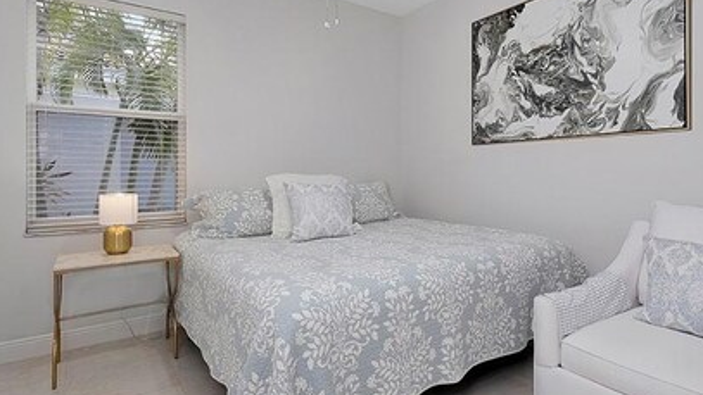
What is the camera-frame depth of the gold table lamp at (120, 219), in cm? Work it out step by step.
Opposite edges: (118, 192), (118, 255)
Physical span across the view ≈ 37.0 cm
Apparent span = 255 - 192 = 63 px
Focal length ≈ 420 px
Depth = focal length · physical span / apparent span = 420 · 37.0 / 63 = 246.7 cm
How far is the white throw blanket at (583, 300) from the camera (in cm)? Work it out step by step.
Opposite edges: (556, 316), (629, 285)
Physical span across the view ≈ 36.0 cm
Apparent span = √((629 - 556)² + (316 - 285)²) = 79 px
Depth = focal length · physical span / apparent span = 420 · 36.0 / 79 = 191.4 cm
